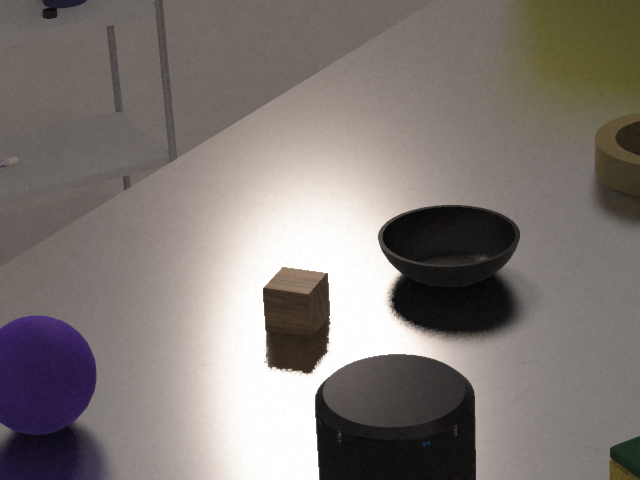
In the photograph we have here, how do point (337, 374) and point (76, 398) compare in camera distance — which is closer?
point (337, 374)

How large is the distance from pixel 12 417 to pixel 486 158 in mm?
481

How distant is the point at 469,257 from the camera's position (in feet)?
3.895

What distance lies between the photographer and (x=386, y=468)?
0.809m

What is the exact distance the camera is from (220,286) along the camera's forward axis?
1177mm

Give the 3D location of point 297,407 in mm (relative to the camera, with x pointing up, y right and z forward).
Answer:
(-96, -13, 1035)

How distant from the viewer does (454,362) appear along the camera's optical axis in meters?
1.073

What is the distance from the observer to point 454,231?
1204 millimetres

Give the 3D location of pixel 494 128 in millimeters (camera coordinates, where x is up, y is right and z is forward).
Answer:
(86, 134, 1393)

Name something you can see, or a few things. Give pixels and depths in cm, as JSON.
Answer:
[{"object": "block", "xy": [296, 302], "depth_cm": 109.9}]

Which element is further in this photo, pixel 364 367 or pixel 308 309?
pixel 308 309

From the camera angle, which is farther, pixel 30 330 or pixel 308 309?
pixel 308 309

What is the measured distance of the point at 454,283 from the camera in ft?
3.739

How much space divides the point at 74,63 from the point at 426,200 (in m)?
2.586

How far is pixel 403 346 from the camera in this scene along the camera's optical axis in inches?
43.03

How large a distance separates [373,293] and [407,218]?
68 millimetres

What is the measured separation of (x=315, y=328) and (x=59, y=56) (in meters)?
2.799

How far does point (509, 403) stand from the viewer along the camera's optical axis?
1028 mm
